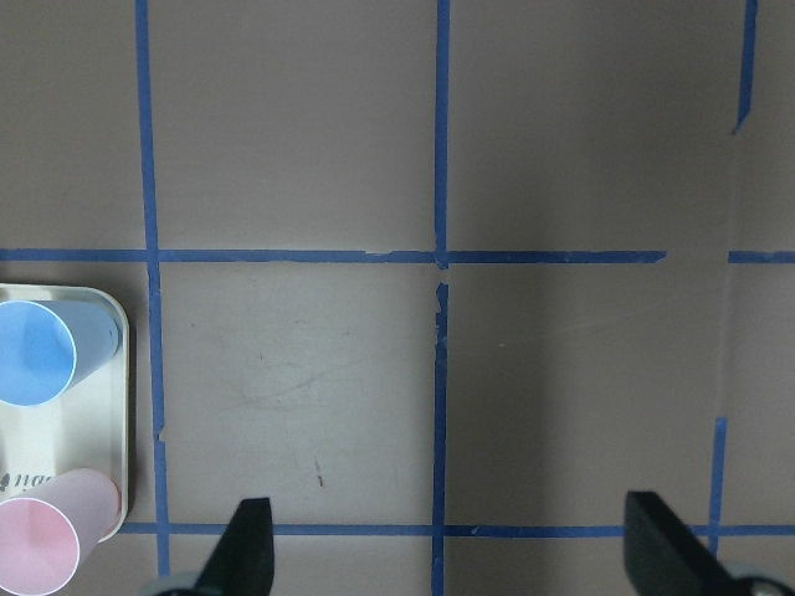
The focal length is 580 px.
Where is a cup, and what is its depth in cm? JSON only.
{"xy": [56, 342], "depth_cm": 46.1}
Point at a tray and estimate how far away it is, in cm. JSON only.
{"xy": [81, 428], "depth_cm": 49.6}
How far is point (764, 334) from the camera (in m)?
0.485
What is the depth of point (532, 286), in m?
0.482
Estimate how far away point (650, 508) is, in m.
0.134
